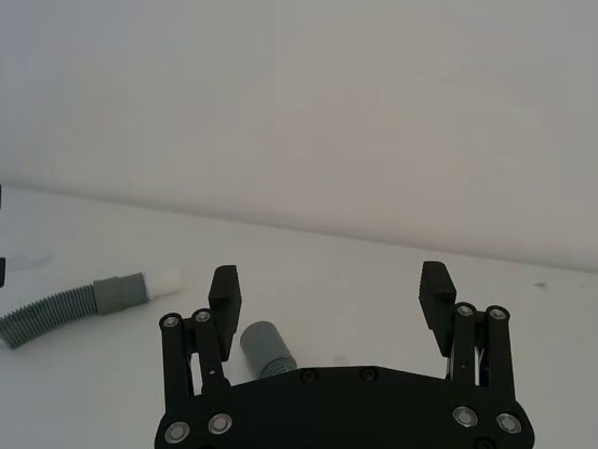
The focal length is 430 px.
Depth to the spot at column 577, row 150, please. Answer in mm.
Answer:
358 mm
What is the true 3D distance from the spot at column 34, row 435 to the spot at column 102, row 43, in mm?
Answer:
368 mm
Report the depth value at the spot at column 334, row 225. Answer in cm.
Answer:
47.0 cm
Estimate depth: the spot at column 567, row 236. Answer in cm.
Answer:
41.0 cm
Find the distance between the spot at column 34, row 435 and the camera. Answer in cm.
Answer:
26.2 cm
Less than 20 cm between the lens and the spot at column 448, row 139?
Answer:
No
